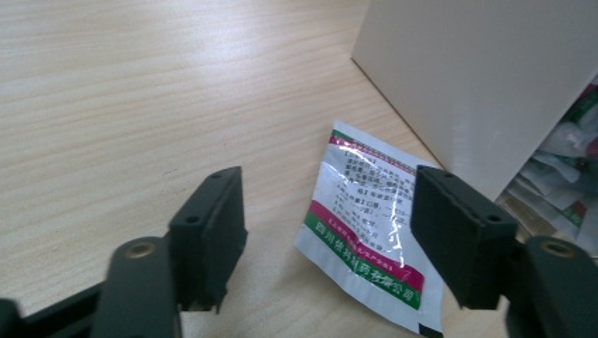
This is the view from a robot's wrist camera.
1. Checking: how far is the foil sachet at column 367, row 217 from my camera right now (m)? Round it. Leave out the unit.
0.14
2. Which one is more distant from the lens: the surface at column 92, row 17 or the surface at column 539, row 204?
surface at column 92, row 17
3. In this image, which is closer: the surface at column 20, row 276 or the surface at column 387, row 37?
surface at column 20, row 276
4. Distance of the surface at column 339, row 258 from the lens (m)? Round it. Leave out the unit.
0.12
5. Say whether the surface at column 543, row 166 is located less than 0.2 meters from the camera that shot this. Reply YES or NO.
YES
6. Tell me the distance between the camera and the surface at column 329, row 300. I need it in m. Round it. Leave out the unit.
0.12
7. How distant is the surface at column 92, row 17 from the foil sachet at column 367, row 217 (m)? Round it. Leave out the unit.
0.20
